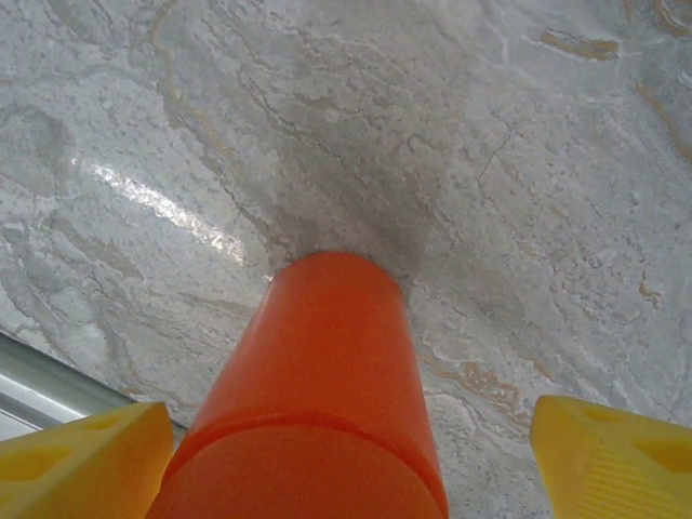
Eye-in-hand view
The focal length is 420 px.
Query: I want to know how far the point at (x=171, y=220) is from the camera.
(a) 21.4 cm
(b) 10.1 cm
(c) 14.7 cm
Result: c
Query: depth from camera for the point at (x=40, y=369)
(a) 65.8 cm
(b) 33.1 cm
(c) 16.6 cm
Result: c
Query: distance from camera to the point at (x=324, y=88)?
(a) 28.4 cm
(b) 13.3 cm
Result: b
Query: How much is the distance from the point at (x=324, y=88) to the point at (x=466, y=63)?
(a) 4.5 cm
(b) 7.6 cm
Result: a
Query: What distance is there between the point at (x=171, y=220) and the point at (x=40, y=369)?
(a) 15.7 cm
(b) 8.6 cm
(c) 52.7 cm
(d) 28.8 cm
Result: b
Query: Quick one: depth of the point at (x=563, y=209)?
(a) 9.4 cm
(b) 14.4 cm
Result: b
